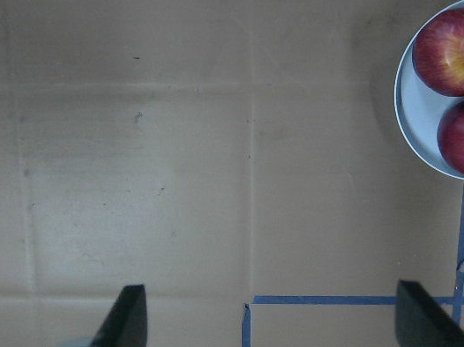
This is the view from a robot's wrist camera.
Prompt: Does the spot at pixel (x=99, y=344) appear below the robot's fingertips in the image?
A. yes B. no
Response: A

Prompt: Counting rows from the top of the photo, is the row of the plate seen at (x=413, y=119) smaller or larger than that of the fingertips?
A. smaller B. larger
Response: A

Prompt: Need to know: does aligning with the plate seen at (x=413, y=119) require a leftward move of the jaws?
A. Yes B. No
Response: B

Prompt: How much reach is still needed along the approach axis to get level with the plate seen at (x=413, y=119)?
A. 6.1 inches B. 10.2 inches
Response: B

